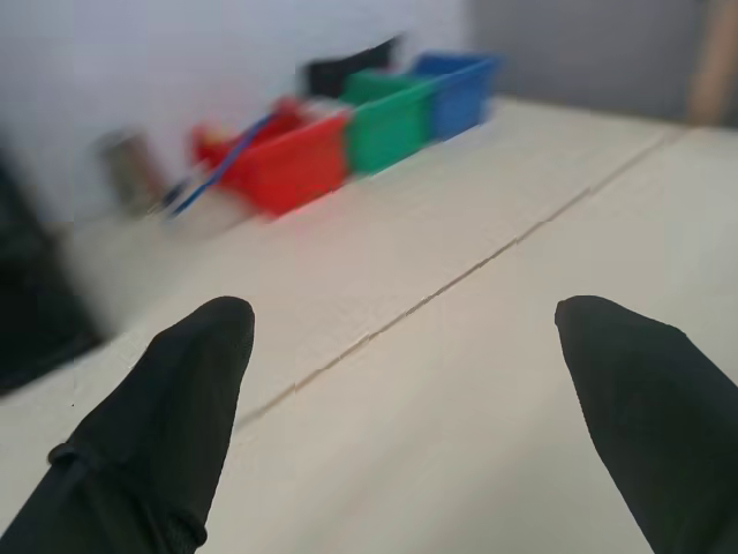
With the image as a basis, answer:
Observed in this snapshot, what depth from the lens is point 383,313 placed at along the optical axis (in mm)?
324

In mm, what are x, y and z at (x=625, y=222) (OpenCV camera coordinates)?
(220, -48, 383)

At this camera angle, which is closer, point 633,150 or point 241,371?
point 241,371

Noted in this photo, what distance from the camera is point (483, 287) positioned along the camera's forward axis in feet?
1.09

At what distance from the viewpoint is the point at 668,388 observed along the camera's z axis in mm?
67

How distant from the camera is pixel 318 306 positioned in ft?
1.11

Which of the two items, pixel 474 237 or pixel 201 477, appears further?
pixel 474 237

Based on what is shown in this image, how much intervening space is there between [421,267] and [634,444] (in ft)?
0.97

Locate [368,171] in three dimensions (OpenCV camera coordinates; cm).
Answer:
(0.0, -12.9, 54.4)

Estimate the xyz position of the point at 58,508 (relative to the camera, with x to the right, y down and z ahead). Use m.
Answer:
(-0.037, 0.028, 0.053)

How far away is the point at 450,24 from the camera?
78.0 centimetres

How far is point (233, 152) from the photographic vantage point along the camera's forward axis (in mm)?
443

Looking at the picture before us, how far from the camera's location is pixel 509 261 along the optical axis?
0.36 meters

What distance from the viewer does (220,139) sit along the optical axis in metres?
0.51

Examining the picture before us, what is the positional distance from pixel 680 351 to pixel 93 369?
13.99 inches

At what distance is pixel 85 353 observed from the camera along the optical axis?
337 millimetres

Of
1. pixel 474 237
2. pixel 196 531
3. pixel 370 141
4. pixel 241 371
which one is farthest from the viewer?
pixel 370 141

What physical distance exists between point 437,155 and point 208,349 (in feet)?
1.72

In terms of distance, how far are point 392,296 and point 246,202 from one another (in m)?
0.23

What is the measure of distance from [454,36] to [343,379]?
726mm

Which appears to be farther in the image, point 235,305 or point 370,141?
point 370,141

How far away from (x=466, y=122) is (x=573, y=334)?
1.950ft

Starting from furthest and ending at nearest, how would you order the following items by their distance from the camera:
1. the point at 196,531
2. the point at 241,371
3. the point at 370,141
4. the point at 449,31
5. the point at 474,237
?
the point at 449,31 → the point at 370,141 → the point at 474,237 → the point at 241,371 → the point at 196,531
